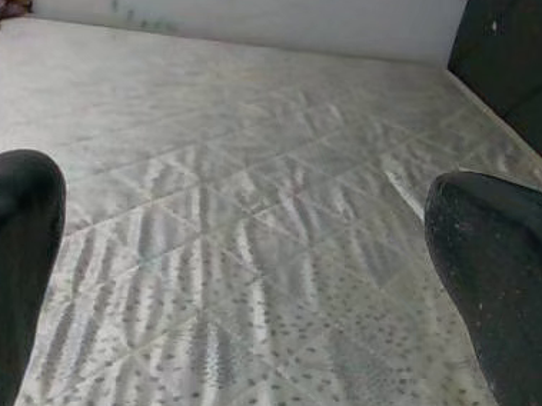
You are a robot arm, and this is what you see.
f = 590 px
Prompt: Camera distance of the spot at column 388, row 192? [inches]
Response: about 36.6 inches

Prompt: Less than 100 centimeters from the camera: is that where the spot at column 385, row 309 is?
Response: yes

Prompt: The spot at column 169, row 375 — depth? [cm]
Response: about 55.4 centimeters

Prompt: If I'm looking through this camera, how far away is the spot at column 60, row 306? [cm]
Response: about 59.4 centimeters

